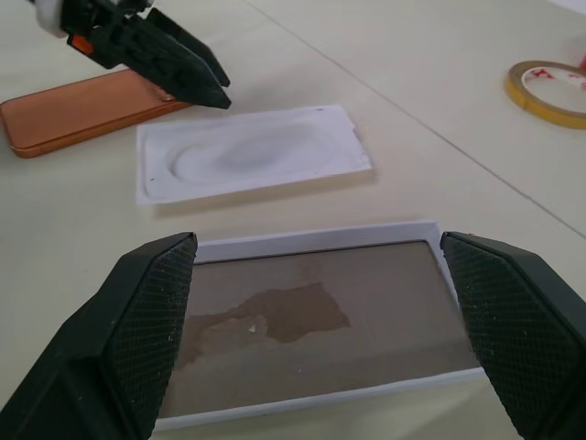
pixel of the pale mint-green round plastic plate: no pale mint-green round plastic plate visible
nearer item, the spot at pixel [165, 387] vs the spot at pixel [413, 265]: the spot at pixel [165, 387]
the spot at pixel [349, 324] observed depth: 19.5 centimetres
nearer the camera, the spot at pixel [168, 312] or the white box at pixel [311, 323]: the spot at pixel [168, 312]
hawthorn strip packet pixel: no hawthorn strip packet in this image
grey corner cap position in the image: not in frame
